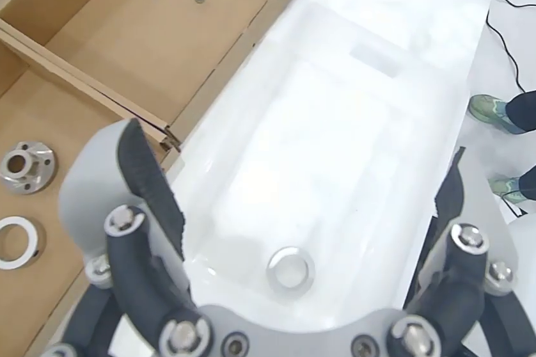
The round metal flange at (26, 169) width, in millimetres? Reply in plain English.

A gripper closing on the round metal flange at (26, 169) needs an opening of about 54 millimeters.

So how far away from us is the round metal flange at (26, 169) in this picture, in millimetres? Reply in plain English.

From where the picture was taken, the round metal flange at (26, 169) is about 289 millimeters away.

